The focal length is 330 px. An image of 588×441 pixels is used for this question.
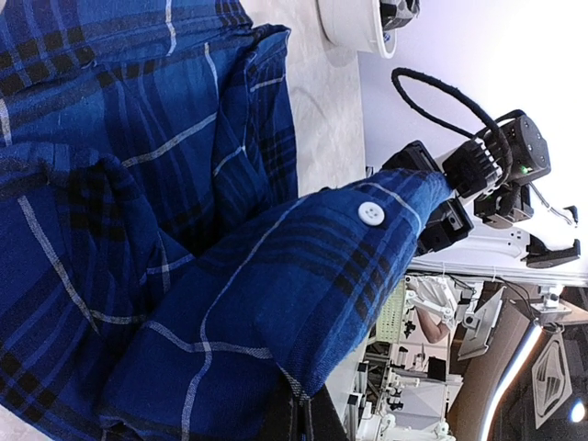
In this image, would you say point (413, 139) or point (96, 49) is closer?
point (96, 49)

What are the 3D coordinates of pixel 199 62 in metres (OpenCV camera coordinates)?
(-0.058, -0.096, 0.176)

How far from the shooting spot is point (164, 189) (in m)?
0.16

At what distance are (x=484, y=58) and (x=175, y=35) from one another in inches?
25.67

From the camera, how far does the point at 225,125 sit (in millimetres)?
209

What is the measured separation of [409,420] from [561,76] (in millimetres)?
3933

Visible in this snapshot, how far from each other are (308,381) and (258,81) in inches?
8.65

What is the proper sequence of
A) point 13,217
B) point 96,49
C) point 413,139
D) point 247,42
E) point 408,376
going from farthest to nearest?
point 408,376 → point 413,139 → point 247,42 → point 96,49 → point 13,217

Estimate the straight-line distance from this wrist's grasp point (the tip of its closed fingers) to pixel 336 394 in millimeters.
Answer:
623

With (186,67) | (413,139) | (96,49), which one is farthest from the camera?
(413,139)

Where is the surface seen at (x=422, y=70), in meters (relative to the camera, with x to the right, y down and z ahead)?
(0.273, -0.324, 0.610)

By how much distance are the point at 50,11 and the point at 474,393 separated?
5004 millimetres

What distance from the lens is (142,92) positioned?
140 mm

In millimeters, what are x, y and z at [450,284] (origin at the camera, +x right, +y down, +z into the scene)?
(460, 187, 875)

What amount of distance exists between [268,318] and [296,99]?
0.868 ft

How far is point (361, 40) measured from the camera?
36.0cm

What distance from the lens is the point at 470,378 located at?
362.6 centimetres

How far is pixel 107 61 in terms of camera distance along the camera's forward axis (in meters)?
0.12

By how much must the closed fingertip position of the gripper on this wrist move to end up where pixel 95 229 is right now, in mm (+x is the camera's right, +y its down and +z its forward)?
(-88, -47, 29)

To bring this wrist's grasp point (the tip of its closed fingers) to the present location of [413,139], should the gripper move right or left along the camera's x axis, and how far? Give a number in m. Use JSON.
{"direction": "right", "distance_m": 0.273}

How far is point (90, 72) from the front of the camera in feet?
0.36

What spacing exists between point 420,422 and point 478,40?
4.01 metres

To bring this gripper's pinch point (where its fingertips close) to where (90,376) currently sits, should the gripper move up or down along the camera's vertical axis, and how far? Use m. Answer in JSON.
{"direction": "down", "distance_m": 0.021}

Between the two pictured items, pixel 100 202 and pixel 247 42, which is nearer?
pixel 100 202

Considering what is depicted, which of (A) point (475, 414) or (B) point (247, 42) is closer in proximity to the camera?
(B) point (247, 42)

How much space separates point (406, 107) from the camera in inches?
26.24

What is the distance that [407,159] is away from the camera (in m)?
0.28
